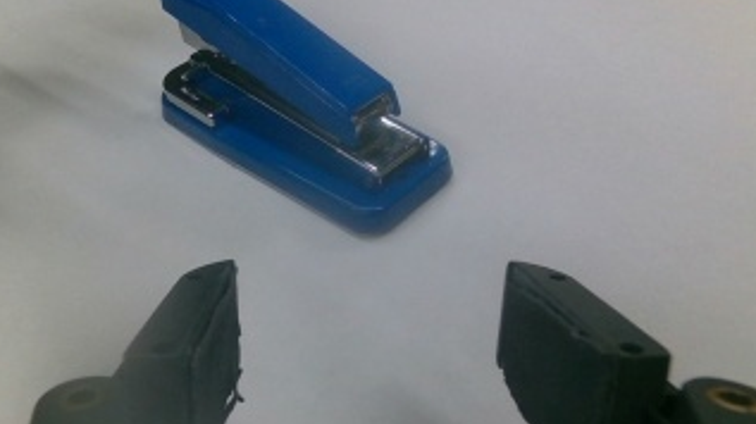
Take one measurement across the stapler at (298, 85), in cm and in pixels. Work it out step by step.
Actual size ≈ 5.8 cm
Endpoints: (239, 164), (333, 41)
Size in the image = √((333 − 239)² + (164 − 41)²) = 155 px
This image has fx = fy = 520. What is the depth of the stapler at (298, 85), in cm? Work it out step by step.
Distance = focal length × actual size / size in the image = 520 × 5.8 / 155 = 19.5 cm
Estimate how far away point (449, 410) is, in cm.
13.6
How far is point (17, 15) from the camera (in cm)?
33.3
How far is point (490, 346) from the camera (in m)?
0.147
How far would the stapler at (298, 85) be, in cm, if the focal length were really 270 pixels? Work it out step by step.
Distance = focal length × actual size / size in the image = 270 × 5.8 / 155 = 10.1 cm
